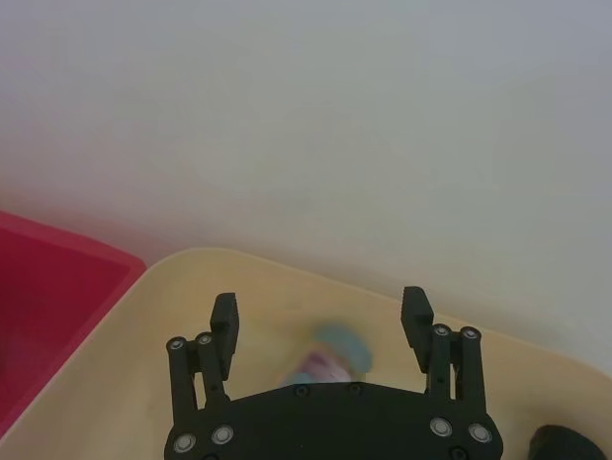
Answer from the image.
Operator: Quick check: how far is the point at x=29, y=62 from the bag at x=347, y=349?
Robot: ~303 millimeters
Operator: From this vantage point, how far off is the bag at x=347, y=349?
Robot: ~302 millimeters
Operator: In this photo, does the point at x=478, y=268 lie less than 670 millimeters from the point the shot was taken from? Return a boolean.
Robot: true
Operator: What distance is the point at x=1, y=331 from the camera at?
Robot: ~273 millimeters
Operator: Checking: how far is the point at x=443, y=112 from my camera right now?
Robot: ~217 millimeters
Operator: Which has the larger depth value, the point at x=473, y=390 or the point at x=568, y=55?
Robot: the point at x=568, y=55
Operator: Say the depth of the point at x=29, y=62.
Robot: ~257 millimeters
